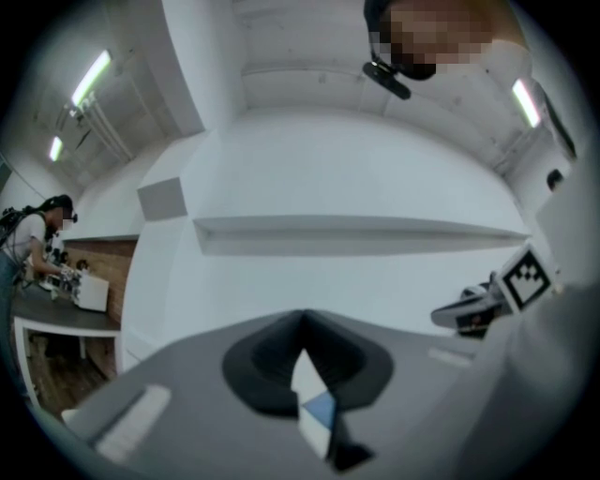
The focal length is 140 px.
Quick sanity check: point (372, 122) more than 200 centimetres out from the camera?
no
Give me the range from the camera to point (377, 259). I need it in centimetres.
about 70.1 centimetres
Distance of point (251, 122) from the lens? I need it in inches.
about 43.5 inches
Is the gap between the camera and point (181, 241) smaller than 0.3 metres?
no
